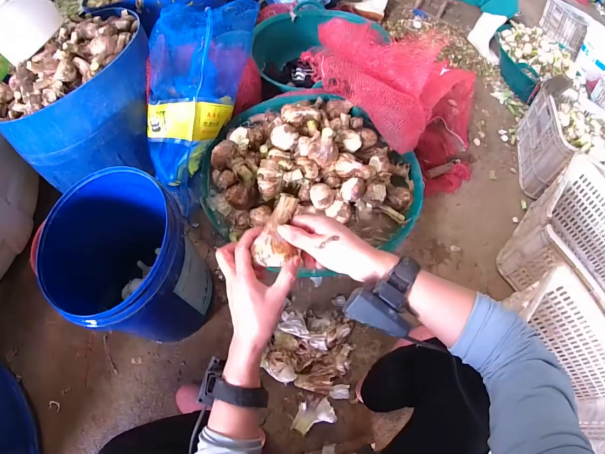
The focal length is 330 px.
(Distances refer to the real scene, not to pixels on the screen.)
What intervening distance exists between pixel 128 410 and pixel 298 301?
0.550m

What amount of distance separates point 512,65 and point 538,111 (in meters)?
0.415

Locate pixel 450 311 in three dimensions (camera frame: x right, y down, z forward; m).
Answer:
(0.159, 0.087, 0.319)

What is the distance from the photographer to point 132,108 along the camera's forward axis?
755 mm

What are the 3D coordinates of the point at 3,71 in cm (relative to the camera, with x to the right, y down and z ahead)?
(-101.8, -56.9, 70.5)

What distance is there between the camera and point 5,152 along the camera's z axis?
2.390 feet

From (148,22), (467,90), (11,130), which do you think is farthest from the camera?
(467,90)

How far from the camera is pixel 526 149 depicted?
3.469 ft

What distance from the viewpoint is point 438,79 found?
844 mm

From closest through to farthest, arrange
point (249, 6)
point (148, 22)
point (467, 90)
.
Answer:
1. point (249, 6)
2. point (148, 22)
3. point (467, 90)

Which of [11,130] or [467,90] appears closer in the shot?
[11,130]

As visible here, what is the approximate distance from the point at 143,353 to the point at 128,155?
56.3 centimetres

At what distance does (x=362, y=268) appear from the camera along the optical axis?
0.358 meters

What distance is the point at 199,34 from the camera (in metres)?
0.714

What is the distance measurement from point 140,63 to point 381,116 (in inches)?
25.28

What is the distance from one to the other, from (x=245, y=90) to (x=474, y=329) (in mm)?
867

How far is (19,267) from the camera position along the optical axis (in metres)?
0.851

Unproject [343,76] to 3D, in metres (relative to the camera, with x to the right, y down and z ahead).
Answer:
(0.128, -0.428, 0.875)

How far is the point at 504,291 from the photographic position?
865 millimetres

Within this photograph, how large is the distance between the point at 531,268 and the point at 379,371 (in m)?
0.525

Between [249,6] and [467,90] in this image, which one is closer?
[249,6]

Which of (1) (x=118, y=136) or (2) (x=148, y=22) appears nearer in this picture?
(1) (x=118, y=136)

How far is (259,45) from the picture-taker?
3.849ft
